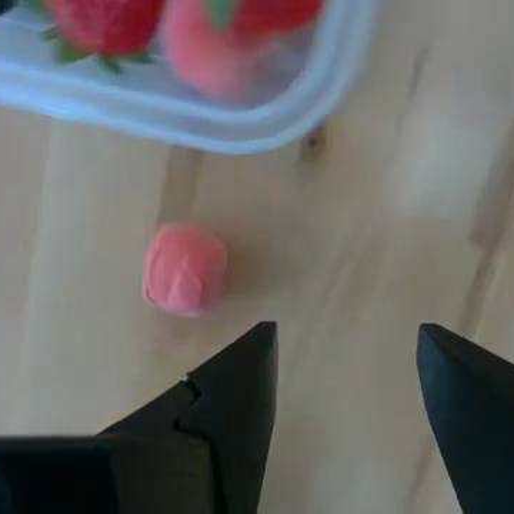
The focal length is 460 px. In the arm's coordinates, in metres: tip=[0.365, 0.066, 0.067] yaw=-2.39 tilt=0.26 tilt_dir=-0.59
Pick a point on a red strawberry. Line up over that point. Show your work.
Red strawberry: pixel (107, 27)
Where the gripper would land: (345, 298)
Gap right in the picture: about -0.069 m
Gap up in the picture: about 0.084 m
Picture right, in the arm's axes = (cos(yaw), sin(yaw)) = (cos(-2.39), sin(-2.39)) = (-0.731, -0.683)
Picture up, in the arm's axes = (-sin(yaw), cos(yaw)) = (0.683, -0.731)
Move = gap right * picture right + gap up * picture up = -0.069 * (-0.731, -0.683) + 0.084 * (0.683, -0.731) = (0.108, -0.014) m
Goal = tip + move = (0.365, 0.066) + (0.108, -0.014) = (0.473, 0.052) m
Distance to move = sqrt(0.108^2 + (-0.014)^2) = 0.109 m
Lined up before the move (within 0.02 m)? 0.109 >= 0.02, so no
